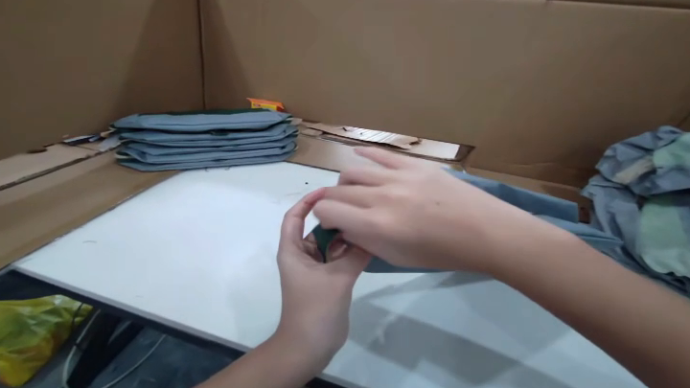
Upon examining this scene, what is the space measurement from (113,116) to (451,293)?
27.29 inches

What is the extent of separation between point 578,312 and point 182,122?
575 millimetres

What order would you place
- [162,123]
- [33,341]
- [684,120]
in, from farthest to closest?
[33,341], [684,120], [162,123]

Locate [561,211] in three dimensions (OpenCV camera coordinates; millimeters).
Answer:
(234, 21, 357)

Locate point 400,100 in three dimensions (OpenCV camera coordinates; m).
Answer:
(0.130, -0.290, 0.675)

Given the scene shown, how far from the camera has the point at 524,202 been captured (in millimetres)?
331

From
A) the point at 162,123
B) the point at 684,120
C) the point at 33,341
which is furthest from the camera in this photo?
the point at 33,341

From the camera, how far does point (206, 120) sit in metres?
0.517

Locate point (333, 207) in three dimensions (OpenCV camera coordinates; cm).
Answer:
(-0.7, 1.0, 18.1)

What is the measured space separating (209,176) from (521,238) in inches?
20.11

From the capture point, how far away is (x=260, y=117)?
56.3 centimetres

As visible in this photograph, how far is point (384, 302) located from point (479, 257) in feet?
0.739

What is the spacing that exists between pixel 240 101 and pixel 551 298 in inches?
32.65

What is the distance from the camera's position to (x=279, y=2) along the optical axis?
55.6cm

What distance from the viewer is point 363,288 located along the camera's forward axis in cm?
38.4

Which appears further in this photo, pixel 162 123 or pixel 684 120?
pixel 684 120

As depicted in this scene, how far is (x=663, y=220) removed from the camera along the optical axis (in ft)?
1.609

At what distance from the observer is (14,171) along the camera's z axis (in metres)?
0.451

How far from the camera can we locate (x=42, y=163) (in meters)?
0.487

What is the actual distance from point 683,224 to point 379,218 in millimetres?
560

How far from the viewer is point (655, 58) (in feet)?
1.658
